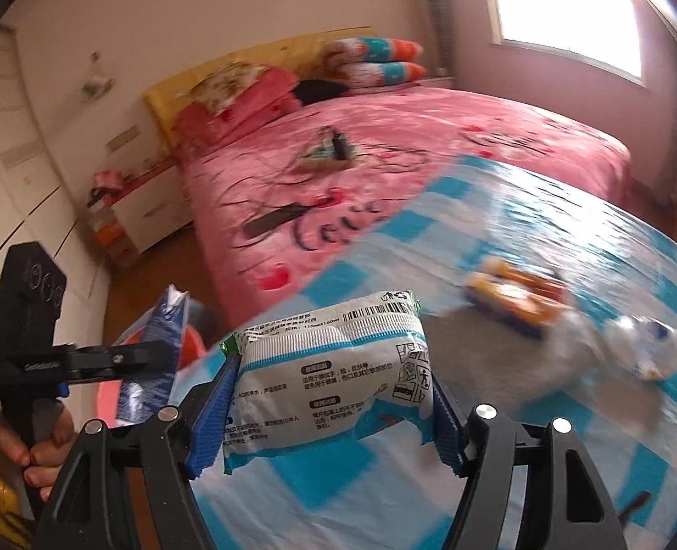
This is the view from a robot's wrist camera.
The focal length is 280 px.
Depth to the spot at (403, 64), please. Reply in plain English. Its depth is about 63.3 inches.
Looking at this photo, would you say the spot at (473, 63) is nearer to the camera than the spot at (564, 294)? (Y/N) N
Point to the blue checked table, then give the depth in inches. (560, 403), 5.3 inches
